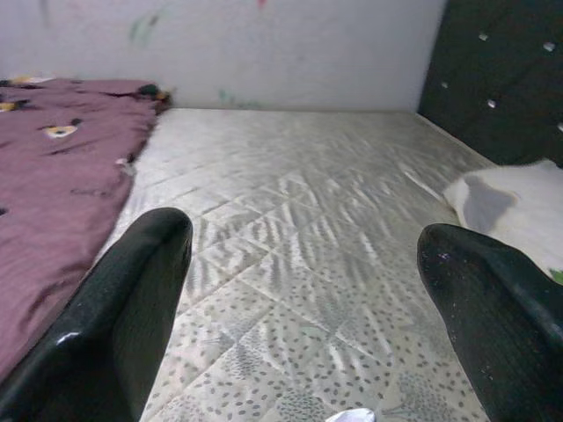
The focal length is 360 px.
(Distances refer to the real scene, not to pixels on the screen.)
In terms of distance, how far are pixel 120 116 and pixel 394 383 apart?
110.8 centimetres

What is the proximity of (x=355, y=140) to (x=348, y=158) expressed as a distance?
169 millimetres

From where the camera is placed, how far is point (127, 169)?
0.914m

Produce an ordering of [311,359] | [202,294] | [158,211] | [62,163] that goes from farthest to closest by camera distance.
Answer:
[62,163]
[202,294]
[311,359]
[158,211]

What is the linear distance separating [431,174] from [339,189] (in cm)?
32.4

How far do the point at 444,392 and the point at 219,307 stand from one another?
0.341 metres

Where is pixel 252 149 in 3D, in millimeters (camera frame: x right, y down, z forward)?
(-93, -190, 1116)

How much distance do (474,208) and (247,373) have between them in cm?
55.3

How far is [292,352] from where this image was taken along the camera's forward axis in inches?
20.08

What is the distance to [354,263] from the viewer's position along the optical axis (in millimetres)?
689

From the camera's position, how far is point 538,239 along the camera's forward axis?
55.7 cm

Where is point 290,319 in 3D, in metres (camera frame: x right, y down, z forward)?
(0.012, 0.169, 0.562)

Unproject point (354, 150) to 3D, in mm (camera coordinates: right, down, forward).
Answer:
(235, -198, 1175)

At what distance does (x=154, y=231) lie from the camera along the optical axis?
82 mm

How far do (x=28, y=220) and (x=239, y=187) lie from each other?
0.445 metres

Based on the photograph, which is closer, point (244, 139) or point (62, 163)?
point (62, 163)

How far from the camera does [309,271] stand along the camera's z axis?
0.660m

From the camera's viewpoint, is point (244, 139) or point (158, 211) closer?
point (158, 211)

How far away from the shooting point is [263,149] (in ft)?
3.680

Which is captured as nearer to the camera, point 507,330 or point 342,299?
point 507,330

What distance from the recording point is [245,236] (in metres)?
0.735

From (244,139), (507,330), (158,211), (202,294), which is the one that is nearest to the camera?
(507,330)

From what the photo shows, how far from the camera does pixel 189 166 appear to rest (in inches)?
38.96
